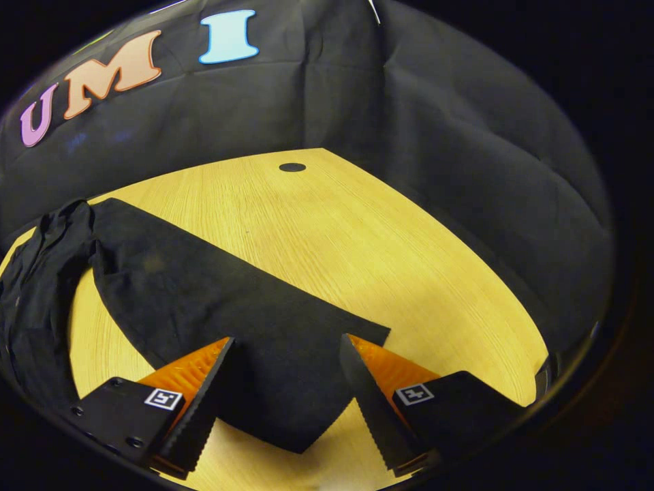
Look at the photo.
> I'm trying to tell which is farther from the camera, the wooden table at 369,245 or point 272,374.
the wooden table at 369,245
> what depth is point 214,352 at
No need to be exact.
11 cm
> point 228,328 or point 342,273 nearer to camera
point 228,328
> Find the distance between point 383,339 and the camera. No need to be exact.
16 cm
> Work out whether point 142,255 or point 161,176 is the more distant one.
point 161,176
> So how far is the wooden table at 369,245 from point 161,176? No need to be exact.
51 cm
